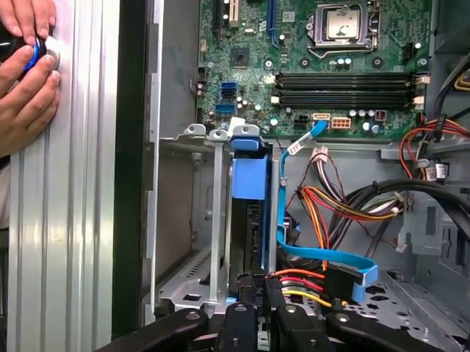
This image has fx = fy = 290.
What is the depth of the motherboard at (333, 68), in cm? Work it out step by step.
True span ≈ 24.6 cm
Endpoints: (198, 66), (428, 70)
Span in pixels = sqrt((428 - 198)^2 + (70 - 66)^2) = 230 px
Depth = focal length * true span / span in pixels = 290 * 24.6 / 230 = 31.0 cm
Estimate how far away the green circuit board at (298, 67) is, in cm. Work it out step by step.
True span ≈ 24.5 cm
Endpoints: (199, 65), (427, 70)
Span in pixels = sqrt((427 - 199)^2 + (70 - 65)^2) = 228 px
Depth = focal length * true span / span in pixels = 290 * 24.5 / 228 = 31.2 cm
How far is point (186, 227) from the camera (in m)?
0.33
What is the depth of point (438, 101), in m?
0.29
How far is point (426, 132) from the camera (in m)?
0.29
